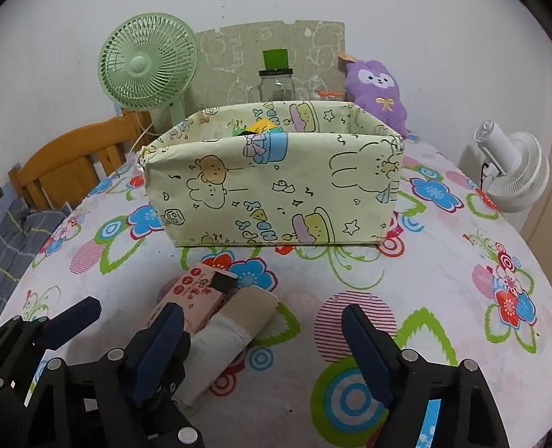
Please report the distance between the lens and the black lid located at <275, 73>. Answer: 40.0 centimeters
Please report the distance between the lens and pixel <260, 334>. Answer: 13.9 centimeters
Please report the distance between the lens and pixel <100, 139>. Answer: 56.8 centimeters
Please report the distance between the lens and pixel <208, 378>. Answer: 10.6 centimeters
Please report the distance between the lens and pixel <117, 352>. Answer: 6.3 centimeters
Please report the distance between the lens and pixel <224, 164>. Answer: 15.1 centimeters
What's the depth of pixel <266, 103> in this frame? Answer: 25.7 centimeters
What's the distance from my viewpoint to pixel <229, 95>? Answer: 55.5 centimeters
